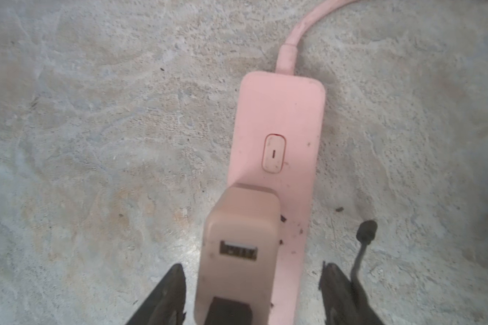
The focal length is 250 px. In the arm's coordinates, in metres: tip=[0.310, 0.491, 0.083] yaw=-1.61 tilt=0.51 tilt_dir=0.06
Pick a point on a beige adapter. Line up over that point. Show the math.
Beige adapter: at (242, 222)
Going straight down, the gripper lands at: (254, 274)
Gap right in the image ≈ -0.003 m
Gap up in the image ≈ 0.023 m
Image right, in the arm's axes = (cos(yaw), sin(yaw)) = (cos(-1.61), sin(-1.61)) = (-0.039, -0.999)
Image up, in the arm's axes = (-sin(yaw), cos(yaw)) = (0.999, -0.039)
Move = gap right × image right + gap up × image up = -0.003 × (-0.039, -0.999) + 0.023 × (0.999, -0.039) = (0.023, 0.002) m
Target = tip + move = (0.310, 0.491) + (0.023, 0.002) = (0.333, 0.493) m
Length of the move = √(0.023² + 0.002²) = 0.023 m
Lined up before the move (within 0.02 m)? 0.023 ≥ 0.02, so no
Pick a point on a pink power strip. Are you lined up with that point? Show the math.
Pink power strip: at (281, 100)
Going straight down, the gripper lands at: (254, 274)
Gap right in the image ≈ 0.012 m
Gap up in the image ≈ 0.068 m
Image right, in the arm's axes = (cos(yaw), sin(yaw)) = (cos(-1.61), sin(-1.61)) = (-0.039, -0.999)
Image up, in the arm's axes = (-sin(yaw), cos(yaw)) = (0.999, -0.039)
Move = gap right × image right + gap up × image up = 0.012 × (-0.039, -0.999) + 0.068 × (0.999, -0.039) = (0.067, -0.015) m
Target = tip + move = (0.310, 0.491) + (0.067, -0.015) = (0.377, 0.476) m
Length of the move = √(0.067² + (-0.015)²) = 0.069 m
Lined up (within 0.02 m)? 0.069 ≥ 0.02, so no
